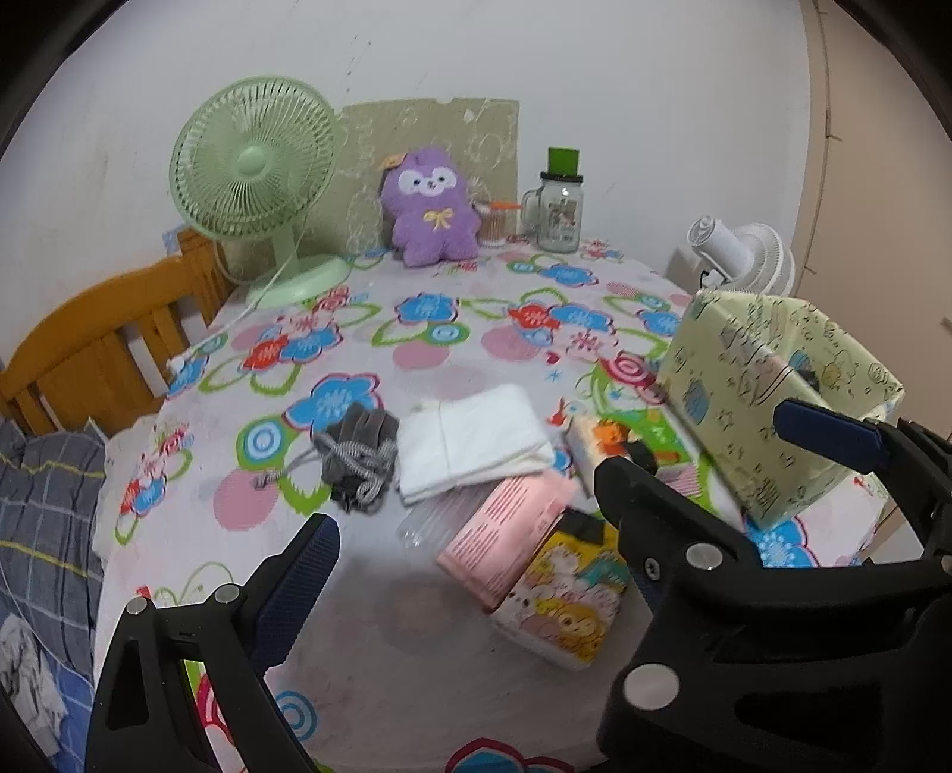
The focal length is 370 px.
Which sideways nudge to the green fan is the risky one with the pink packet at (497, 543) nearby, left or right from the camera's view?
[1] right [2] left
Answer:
1
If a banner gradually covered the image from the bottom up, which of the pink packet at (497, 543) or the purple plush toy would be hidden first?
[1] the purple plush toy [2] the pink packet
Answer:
2
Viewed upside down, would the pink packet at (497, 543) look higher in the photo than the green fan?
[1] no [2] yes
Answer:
2
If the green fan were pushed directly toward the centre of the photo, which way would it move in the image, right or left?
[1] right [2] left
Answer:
1
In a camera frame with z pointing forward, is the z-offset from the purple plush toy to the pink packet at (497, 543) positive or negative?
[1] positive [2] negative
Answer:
2
